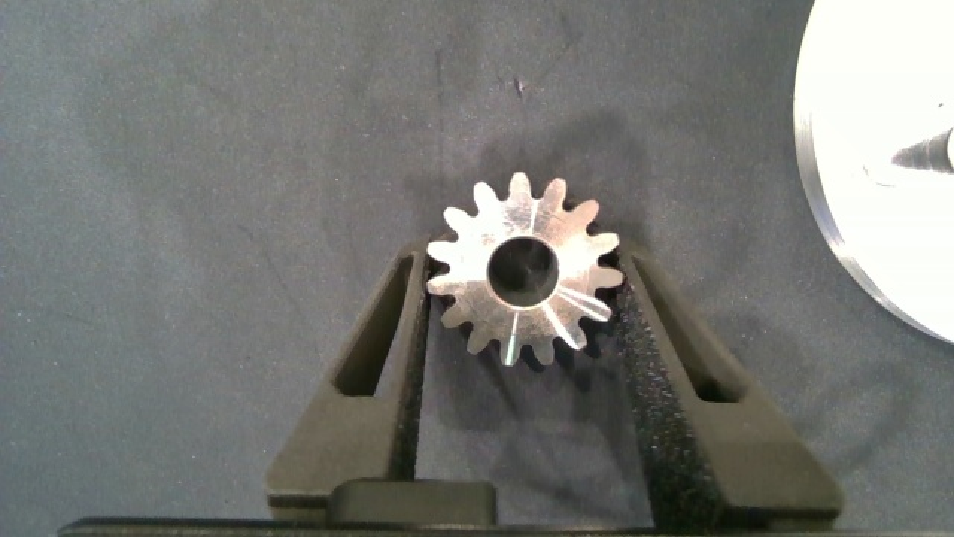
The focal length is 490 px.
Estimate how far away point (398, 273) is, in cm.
10.8
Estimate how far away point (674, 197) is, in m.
0.123
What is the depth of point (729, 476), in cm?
6.6
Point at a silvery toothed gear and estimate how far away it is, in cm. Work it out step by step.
Pixel: (525, 278)
Endpoints: (525, 175), (525, 345)
Apparent span = 345 − 175 = 170 px
Actual span ≈ 3.9 cm
Depth = focal length × actual span / apparent span = 490 × 3.9 / 170 = 11.2 cm
